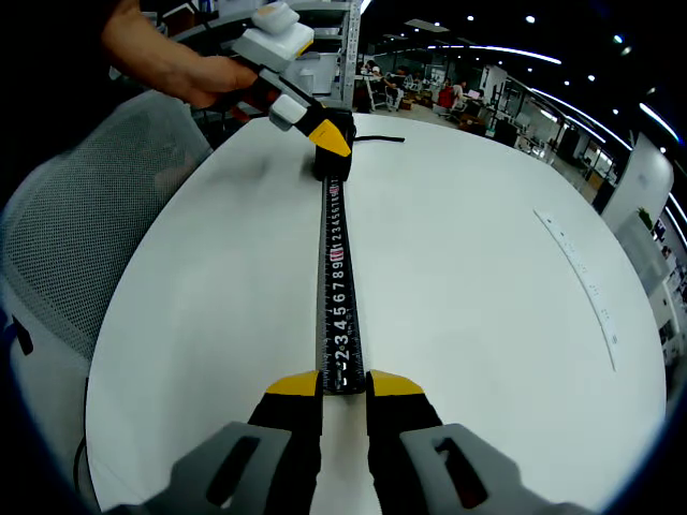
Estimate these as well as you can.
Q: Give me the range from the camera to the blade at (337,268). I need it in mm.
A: ~168 millimetres
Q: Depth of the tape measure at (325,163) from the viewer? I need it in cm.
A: ~24.8 centimetres
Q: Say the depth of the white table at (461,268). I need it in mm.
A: ~189 millimetres
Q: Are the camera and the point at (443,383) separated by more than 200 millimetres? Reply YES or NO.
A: NO
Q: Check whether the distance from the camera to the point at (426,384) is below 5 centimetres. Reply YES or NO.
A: NO
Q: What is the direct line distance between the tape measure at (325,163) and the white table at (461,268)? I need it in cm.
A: ~18.8 centimetres
